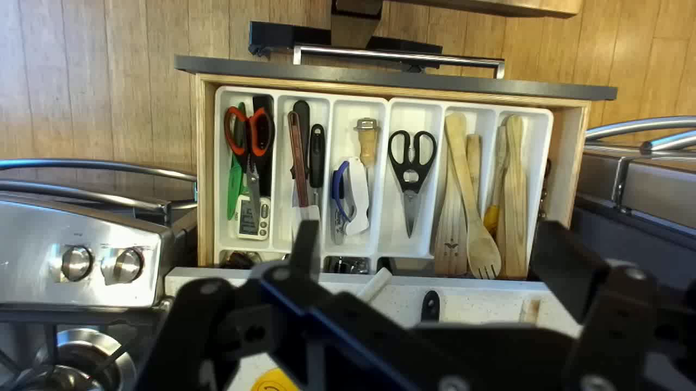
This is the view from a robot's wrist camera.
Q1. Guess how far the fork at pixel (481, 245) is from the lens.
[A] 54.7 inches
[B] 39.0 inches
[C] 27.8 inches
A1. [C] 27.8 inches

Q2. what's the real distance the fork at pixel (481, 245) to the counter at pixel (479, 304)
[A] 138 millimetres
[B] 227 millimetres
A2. [A] 138 millimetres

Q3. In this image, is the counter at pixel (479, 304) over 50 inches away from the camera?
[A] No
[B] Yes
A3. [A] No

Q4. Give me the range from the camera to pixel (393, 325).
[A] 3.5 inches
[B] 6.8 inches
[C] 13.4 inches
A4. [A] 3.5 inches

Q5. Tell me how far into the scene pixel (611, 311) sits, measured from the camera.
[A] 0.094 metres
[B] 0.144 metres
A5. [A] 0.094 metres

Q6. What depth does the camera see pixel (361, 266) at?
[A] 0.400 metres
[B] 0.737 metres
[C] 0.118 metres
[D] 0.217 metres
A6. [B] 0.737 metres

